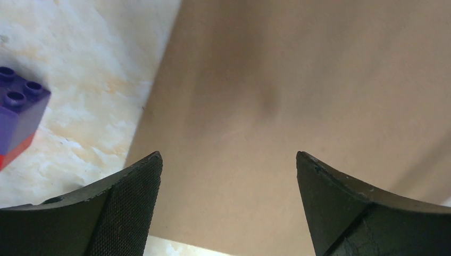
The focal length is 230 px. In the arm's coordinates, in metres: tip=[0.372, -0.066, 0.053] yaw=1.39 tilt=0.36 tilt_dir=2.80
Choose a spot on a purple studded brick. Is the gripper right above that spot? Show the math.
Purple studded brick: at (24, 95)
Where the gripper would land: (226, 130)
Offset right in the image ≈ -0.124 m
Offset up in the image ≈ 0.038 m
Image right, in the arm's axes = (cos(yaw), sin(yaw)) = (cos(1.39), sin(1.39)) = (0.180, 0.984)
Image up, in the arm's axes = (-sin(yaw), cos(yaw)) = (-0.984, 0.180)
Move = offset right × image right + offset up × image up = -0.124 × (0.180, 0.984) + 0.038 × (-0.984, 0.180) = (-0.060, -0.115) m
Goal = tip + move = (0.372, -0.066) + (-0.060, -0.115) = (0.312, -0.181) m
Distance to move = √((-0.060)² + (-0.115)²) = 0.130 m
Lined up (within 0.02 m)? 0.130 ≥ 0.02, so no
